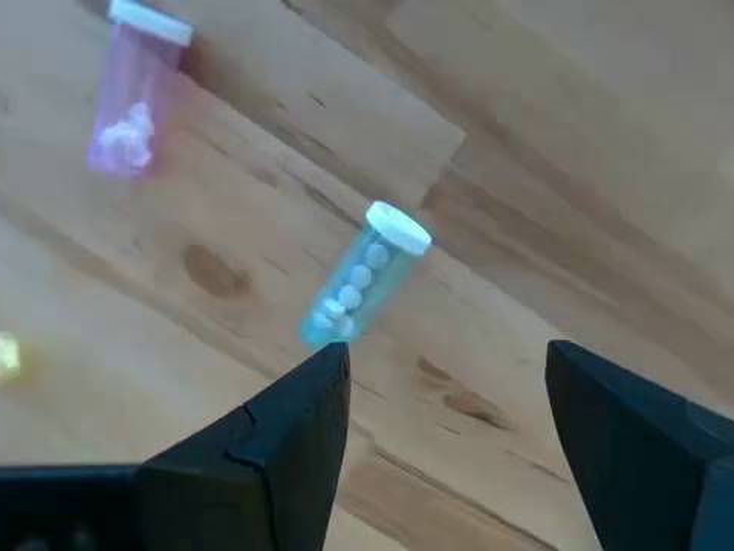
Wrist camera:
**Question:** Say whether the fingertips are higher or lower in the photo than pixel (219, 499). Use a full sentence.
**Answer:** The fingertips are higher in the photo.

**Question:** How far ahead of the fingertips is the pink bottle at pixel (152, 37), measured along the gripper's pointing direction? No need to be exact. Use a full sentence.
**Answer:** In the pointing direction, the distance still to close between the jaws and the pink bottle at pixel (152, 37) is 11 centimetres.

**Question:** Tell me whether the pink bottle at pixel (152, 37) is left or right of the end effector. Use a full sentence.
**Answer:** Aligning the TCP with the pink bottle at pixel (152, 37) requires a shift to the left.

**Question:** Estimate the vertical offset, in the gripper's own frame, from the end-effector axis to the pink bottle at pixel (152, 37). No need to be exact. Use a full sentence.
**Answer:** The vertical component of the pink bottle at pixel (152, 37)'s offset from the gripper axis, in the wrist image, is 8 centimetres up.

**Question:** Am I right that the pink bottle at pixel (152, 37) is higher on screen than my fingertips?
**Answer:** Yes.

